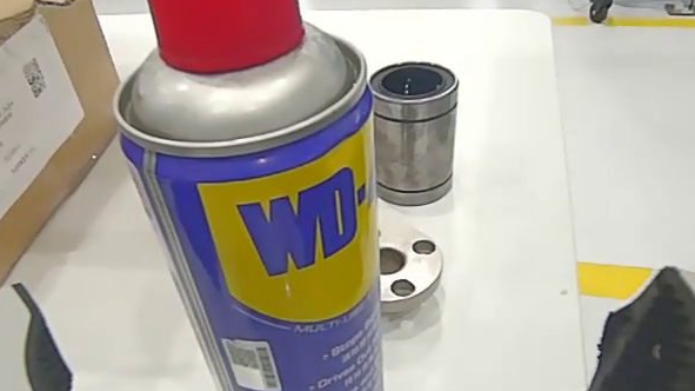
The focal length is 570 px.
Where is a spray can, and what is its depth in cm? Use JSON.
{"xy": [244, 123], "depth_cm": 12.0}
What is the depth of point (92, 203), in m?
0.384
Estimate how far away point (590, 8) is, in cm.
210.0
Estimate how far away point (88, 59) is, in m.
0.409
